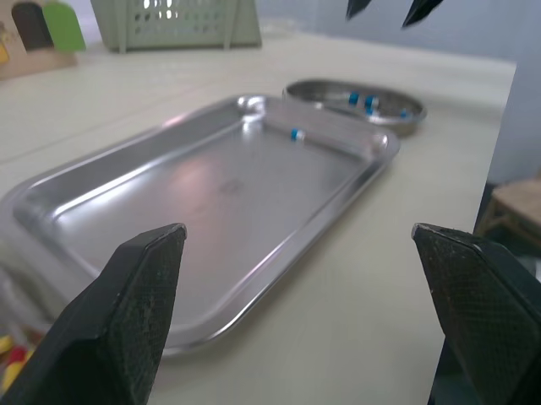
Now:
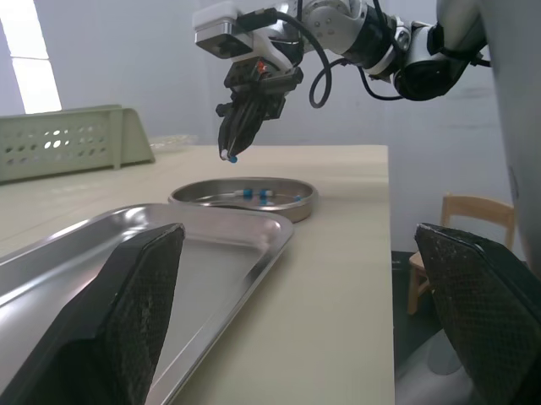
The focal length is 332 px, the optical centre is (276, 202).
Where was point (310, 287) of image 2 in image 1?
[406, 200]
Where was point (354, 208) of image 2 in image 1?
[461, 134]
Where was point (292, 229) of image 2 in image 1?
[397, 145]
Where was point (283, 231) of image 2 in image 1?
[389, 146]
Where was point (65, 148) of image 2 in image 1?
[183, 21]
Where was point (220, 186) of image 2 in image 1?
[328, 86]
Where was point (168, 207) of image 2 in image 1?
[283, 100]
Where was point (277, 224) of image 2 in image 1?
[385, 138]
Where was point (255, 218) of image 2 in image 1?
[365, 128]
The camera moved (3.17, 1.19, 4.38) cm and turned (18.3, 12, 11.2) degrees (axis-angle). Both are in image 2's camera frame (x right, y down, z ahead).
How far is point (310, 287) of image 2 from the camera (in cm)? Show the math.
Match in image 1: (406, 200)
Lens distortion: small
With the camera's turn undone = (406, 200) rotated by (-18.3, -12, -11.2) degrees = (342, 287)
Disparity in x = 342 − 310 = 32 px
Pixels from centre = 342 − 276 = 66 px
Depth = (focal length × move right − pixels from centre × move ahead) ÷ disparity = (332 × 3.17 − 66 × 4.38) ÷ 32 = (1052.44 − 289.08) ÷ 32 = 763.36 ÷ 32 = 23.9 cm
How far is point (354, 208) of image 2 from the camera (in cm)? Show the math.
Match in image 1: (461, 134)
Lens distortion: small
With the camera's turn undone = (461, 134) rotated by (-18.3, -12, -11.2) degrees = (370, 217)
Disparity in x = 370 − 354 = 16 px
Pixels from centre = 370 − 276 = 94 px
Depth = (focal length × move right − pixels from centre × move ahead) ÷ disparity = (332 × 3.17 − 94 × 4.38) ÷ 16 = (1052.44 − 411.72) ÷ 16 = 640.72 ÷ 16 = 40.0 cm
